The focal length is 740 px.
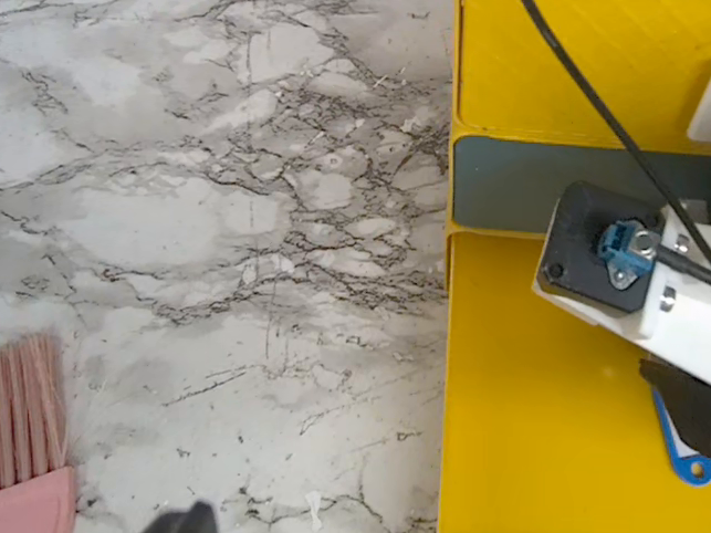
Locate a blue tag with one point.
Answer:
(679,455)

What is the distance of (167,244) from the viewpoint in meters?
0.41

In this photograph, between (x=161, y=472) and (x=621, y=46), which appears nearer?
(x=621, y=46)

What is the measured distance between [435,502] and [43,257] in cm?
23.2

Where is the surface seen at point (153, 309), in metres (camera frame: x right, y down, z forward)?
(-0.098, 0.016, 0.403)

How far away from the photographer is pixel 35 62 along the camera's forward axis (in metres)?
0.47

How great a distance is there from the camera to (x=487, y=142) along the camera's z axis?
256 millimetres

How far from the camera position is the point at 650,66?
20.5 centimetres

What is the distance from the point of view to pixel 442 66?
43.9 cm

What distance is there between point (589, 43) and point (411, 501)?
22.4 cm

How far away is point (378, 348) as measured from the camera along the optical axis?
1.257 feet

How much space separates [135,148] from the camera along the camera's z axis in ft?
1.44

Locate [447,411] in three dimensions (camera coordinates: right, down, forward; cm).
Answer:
(4.2, 5.6, 33.0)

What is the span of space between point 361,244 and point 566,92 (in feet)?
0.64

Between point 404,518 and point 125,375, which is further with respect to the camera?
point 125,375

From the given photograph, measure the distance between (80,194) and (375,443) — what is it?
0.676ft

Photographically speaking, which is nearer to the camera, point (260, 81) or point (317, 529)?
point (317, 529)

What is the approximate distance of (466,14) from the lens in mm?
201
